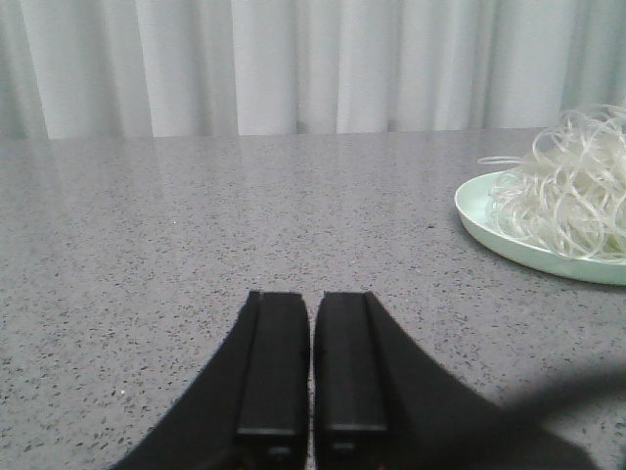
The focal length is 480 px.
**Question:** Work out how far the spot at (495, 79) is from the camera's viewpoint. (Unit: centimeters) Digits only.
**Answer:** 71.9

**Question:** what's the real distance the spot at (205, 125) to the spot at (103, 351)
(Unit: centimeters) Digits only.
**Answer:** 53.8

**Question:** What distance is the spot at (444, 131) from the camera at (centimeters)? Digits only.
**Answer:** 70.1

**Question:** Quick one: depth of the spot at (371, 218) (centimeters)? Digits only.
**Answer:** 40.6

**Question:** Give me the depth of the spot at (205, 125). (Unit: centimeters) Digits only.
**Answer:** 74.7

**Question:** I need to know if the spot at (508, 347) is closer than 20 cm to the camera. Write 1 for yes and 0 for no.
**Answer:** 0

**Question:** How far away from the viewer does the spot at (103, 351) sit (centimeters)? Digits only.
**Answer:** 25.4

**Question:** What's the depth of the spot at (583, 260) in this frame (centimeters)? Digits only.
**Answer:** 28.4

